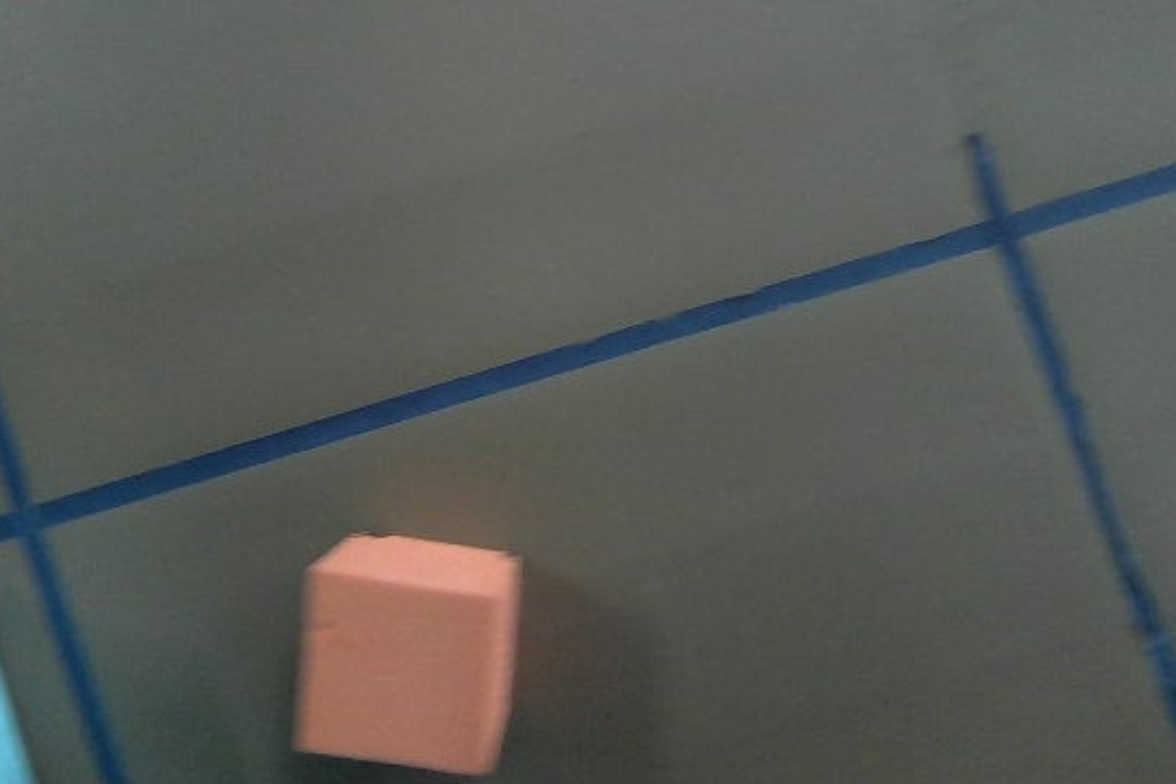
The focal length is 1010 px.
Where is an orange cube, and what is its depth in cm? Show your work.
Location: (408, 643)
Endpoints: (304, 644), (512, 662)
Apparent size = sqrt((512 - 304)**2 + (662 - 644)**2) = 209 px
Physical size ~ 6.8 cm
Depth = focal length * physical size / apparent size = 1010 * 6.8 / 209 = 32.9 cm
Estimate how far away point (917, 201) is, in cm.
38.0
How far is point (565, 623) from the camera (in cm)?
38.5
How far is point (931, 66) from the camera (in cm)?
38.0
